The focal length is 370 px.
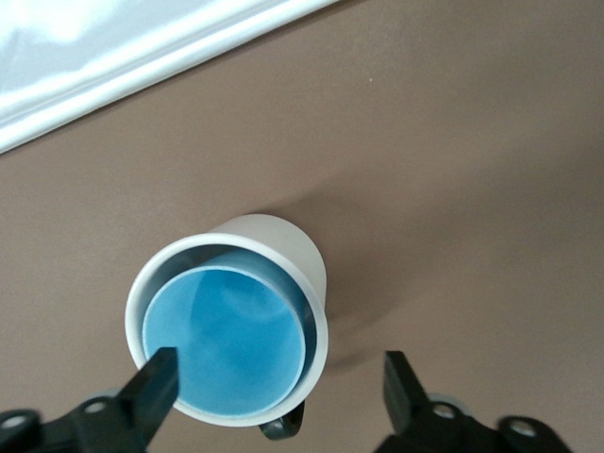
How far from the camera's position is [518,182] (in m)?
0.216

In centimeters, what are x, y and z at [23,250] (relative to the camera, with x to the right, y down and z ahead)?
(-20.1, 1.4, 25.9)

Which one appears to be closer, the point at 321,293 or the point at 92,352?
the point at 321,293

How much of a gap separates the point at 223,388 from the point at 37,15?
246mm

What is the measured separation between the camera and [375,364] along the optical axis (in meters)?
0.248

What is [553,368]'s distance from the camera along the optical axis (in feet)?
0.775

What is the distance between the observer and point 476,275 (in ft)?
0.753

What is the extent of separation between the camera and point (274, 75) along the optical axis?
0.218 meters

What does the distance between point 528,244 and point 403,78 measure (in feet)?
0.413

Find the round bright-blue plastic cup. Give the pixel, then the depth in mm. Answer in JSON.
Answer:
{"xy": [226, 344], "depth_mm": 200}

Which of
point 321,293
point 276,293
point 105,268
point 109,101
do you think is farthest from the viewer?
point 105,268

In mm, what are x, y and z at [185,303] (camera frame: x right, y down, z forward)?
(-61, 37, 185)

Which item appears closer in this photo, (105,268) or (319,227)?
(319,227)

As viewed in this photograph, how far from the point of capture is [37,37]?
0.224 meters

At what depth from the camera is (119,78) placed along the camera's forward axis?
22.1 cm

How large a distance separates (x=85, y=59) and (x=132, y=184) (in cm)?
7.9

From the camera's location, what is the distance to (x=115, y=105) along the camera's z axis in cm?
23.2

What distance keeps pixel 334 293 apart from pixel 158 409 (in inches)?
5.21
